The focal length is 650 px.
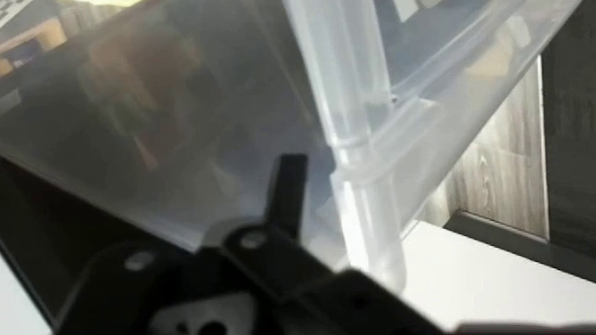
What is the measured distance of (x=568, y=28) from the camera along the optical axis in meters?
1.453

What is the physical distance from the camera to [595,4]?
137.1 centimetres

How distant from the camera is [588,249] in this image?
182.6 cm

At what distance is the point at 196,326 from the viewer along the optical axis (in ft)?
0.381

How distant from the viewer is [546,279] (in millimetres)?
1810

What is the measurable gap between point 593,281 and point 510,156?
40.9 centimetres

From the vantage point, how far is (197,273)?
11.8cm

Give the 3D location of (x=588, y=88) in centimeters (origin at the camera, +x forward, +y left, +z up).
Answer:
(151.3, -70.1, 18.9)

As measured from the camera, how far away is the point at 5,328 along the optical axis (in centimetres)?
30.3

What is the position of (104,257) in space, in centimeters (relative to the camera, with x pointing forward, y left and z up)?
(11.3, 3.2, -1.5)

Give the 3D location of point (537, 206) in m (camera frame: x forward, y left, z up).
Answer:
(1.862, -0.698, -0.113)

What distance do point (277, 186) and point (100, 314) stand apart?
0.050 meters

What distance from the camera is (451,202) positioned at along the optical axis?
2.126 metres

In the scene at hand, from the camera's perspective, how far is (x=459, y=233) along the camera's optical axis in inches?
80.24

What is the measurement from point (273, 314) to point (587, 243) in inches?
75.47
